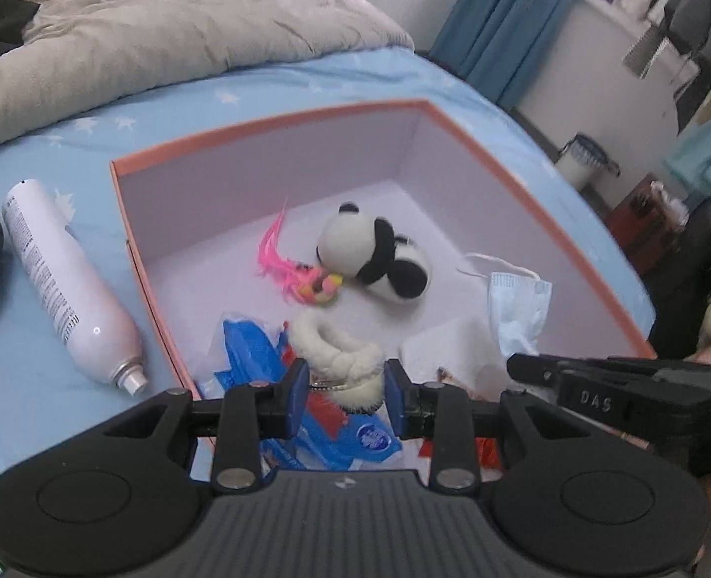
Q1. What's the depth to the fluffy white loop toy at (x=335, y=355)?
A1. 15 cm

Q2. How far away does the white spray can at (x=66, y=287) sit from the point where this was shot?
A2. 21 cm

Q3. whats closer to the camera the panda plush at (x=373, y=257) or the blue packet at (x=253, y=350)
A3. the blue packet

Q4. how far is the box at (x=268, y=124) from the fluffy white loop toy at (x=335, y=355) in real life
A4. 19 cm

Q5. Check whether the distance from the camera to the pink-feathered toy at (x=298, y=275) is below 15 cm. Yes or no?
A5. no

